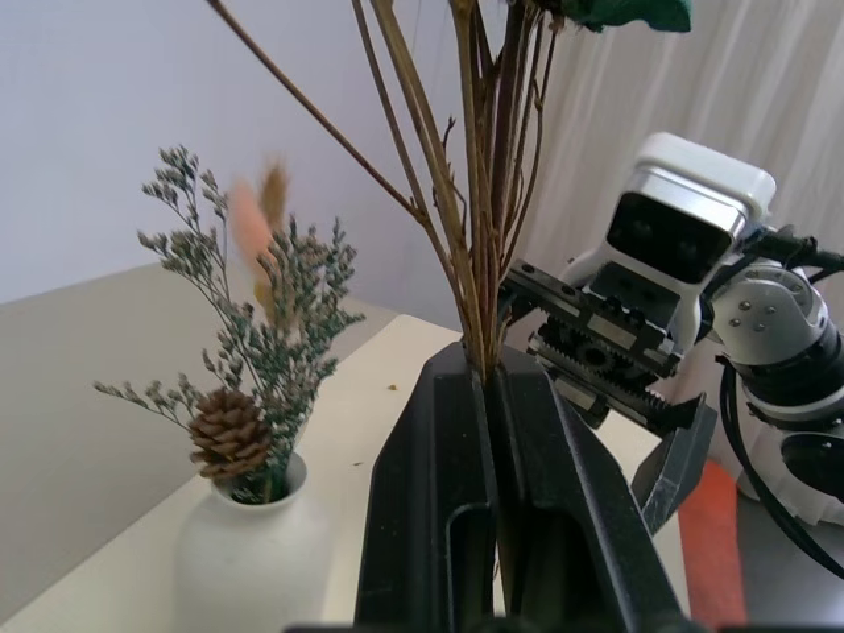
Side to side, the width of the pinecone sprig at (230,434) is about 3.1 cm.
The z-distance from the camera to the pinecone sprig at (230,434) is 23.1 cm.
The camera sees the matte white bottle-shaped vase at a depth of 23.9 cm.
Going straight from the matte white bottle-shaped vase at (253,563) to the pinecone sprig at (230,434) covers 6.4 cm.
